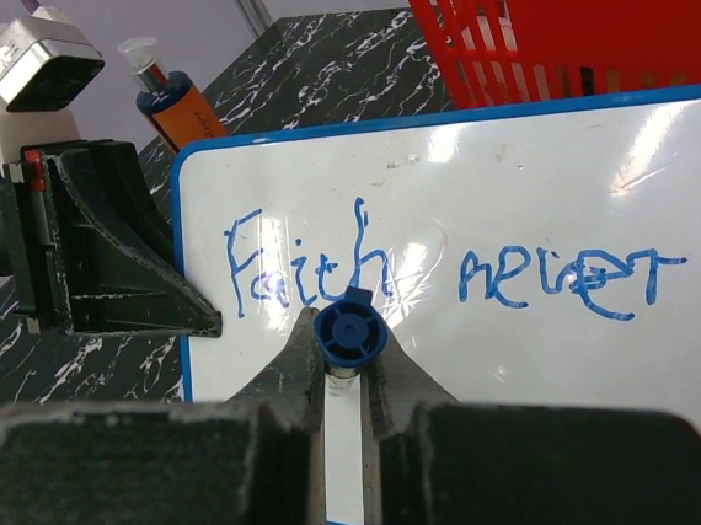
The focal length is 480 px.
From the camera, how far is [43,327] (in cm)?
25.4

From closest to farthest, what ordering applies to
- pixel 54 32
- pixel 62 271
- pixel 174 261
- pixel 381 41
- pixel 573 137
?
pixel 573 137 → pixel 54 32 → pixel 62 271 → pixel 174 261 → pixel 381 41

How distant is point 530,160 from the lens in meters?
0.206

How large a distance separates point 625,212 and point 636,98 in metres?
0.045

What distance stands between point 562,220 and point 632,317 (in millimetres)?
49

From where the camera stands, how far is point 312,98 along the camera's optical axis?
0.607 meters

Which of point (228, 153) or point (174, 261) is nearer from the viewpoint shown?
point (228, 153)

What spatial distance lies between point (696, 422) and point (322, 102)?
20.04 inches

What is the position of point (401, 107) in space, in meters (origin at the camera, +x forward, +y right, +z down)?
(0.522, 0.055, -0.168)

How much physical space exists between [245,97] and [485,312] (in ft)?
1.873

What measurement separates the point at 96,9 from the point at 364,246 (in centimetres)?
63.6

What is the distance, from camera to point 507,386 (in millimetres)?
217

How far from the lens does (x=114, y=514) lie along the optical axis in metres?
0.036

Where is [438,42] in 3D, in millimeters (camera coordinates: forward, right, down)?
(331, 61, -152)

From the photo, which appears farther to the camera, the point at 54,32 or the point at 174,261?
the point at 174,261

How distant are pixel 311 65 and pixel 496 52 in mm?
411

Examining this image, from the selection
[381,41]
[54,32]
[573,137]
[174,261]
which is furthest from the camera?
[381,41]

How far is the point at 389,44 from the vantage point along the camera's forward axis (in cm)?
62.1

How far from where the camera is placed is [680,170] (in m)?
0.186

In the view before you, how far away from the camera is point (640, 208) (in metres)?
0.192

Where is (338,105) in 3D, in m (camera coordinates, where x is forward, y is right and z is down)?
(0.575, -0.014, -0.188)

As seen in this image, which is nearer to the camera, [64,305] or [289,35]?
[64,305]

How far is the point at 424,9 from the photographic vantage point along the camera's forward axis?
1.032 feet
